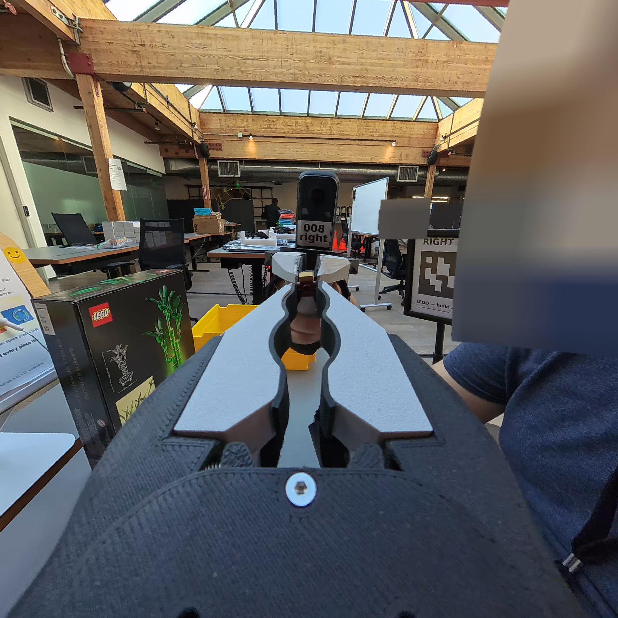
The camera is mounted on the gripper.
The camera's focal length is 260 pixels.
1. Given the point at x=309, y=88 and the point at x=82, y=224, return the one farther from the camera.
Looks like the point at x=309, y=88.
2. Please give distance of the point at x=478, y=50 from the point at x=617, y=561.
563 cm
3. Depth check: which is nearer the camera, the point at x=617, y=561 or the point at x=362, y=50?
The point at x=617, y=561, it seems.
